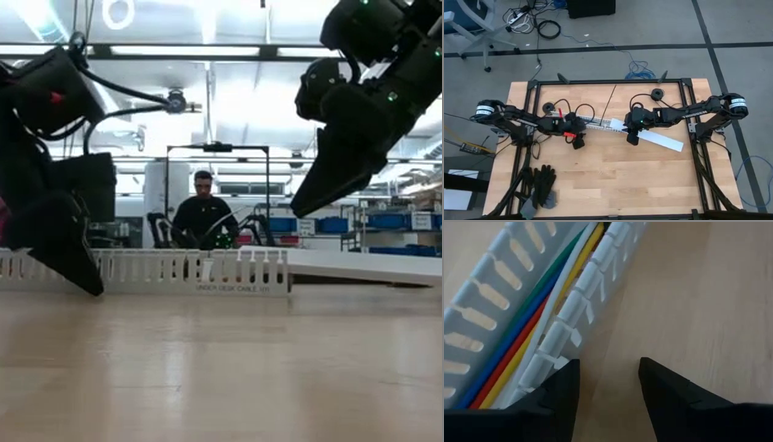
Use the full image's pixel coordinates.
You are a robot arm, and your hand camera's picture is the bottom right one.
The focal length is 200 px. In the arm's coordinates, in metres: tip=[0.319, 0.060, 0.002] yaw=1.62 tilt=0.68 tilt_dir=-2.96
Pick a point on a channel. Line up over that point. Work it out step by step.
Channel: pixel (498, 301)
Where the gripper would land: (609, 369)
Gap right in the picture ≈ -0.062 m
Gap up in the picture ≈ 0.038 m
Picture right, in the arm's axes = (cos(yaw), sin(yaw)) = (cos(1.62), sin(1.62)) = (-0.049, 0.999)
Picture up, in the arm's axes = (-sin(yaw), cos(yaw)) = (-0.999, -0.049)
Move = gap right × picture right + gap up × picture up = -0.062 × (-0.049, 0.999) + 0.038 × (-0.999, -0.049) = (-0.035, -0.064) m
Target = tip + move = (0.319, 0.060) + (-0.035, -0.064) = (0.284, -0.004) m
Distance to move = √((-0.035)² + (-0.064)²) = 0.073 m
Lined up before moving (within 0.02 m)? 0.073 ≥ 0.02, so no
